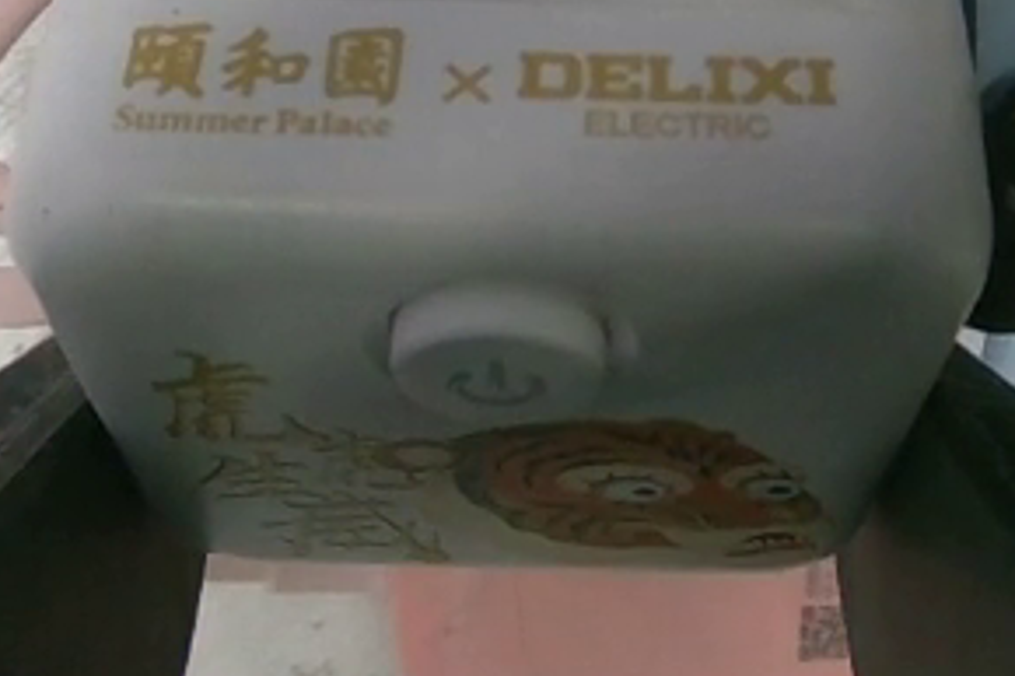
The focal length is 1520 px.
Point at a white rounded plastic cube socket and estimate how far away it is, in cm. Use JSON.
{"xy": [495, 236], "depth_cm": 8.1}
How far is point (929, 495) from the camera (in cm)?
10.2
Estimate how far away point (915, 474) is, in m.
0.11
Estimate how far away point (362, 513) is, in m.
0.11
